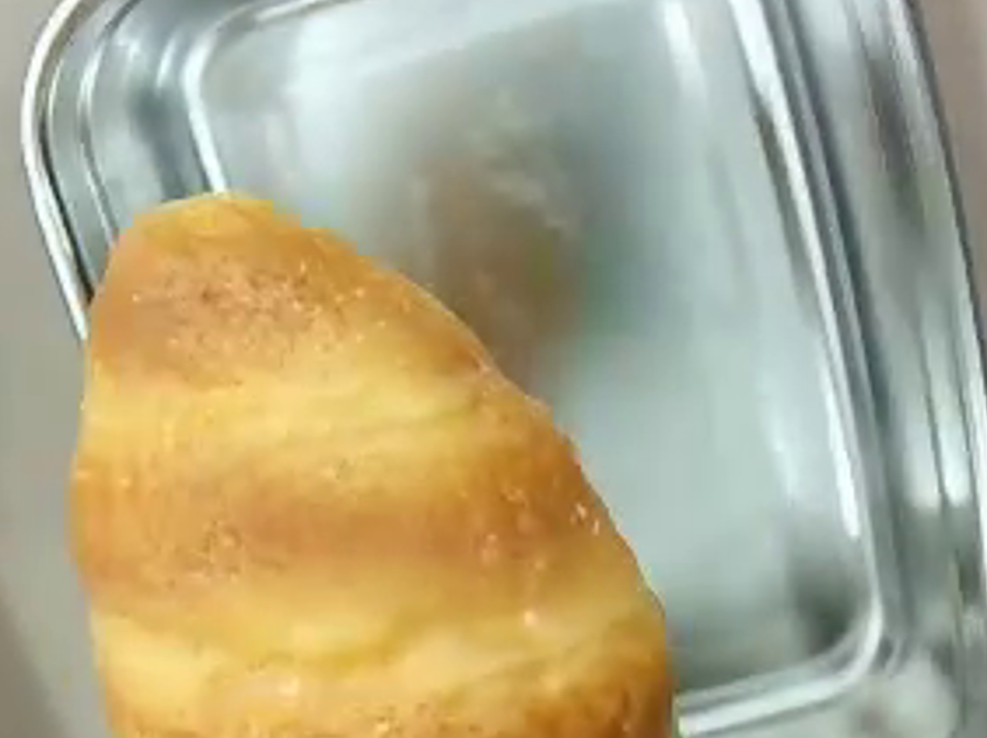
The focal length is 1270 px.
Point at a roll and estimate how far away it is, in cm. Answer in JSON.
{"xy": [362, 645], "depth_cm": 9.9}
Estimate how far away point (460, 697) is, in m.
0.099
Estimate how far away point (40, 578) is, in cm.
26.2
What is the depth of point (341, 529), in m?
0.099
